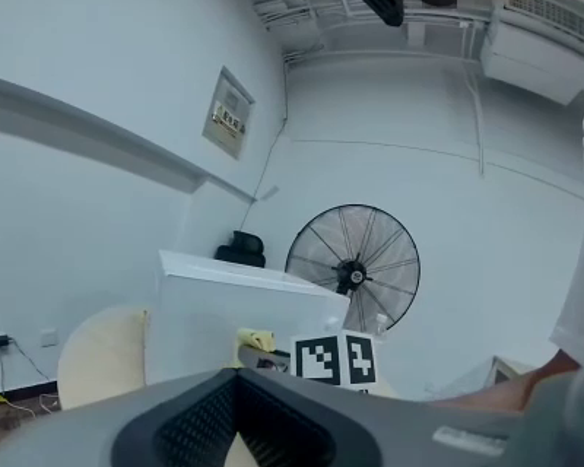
- How long would a straight line from the surface at 339,175 to the surface at 253,241 be, in meters?
- 0.91 m.
- How long would a straight line from the surface at 422,151 to the surface at 278,118 be, in meters?
- 1.30 m.
- How long would a straight line from the surface at 276,98 to the surface at 251,142 be, in meters?
- 0.62 m.
- Which one is deeper in the image, the surface at 422,151 or the surface at 278,118?
- The surface at 278,118.
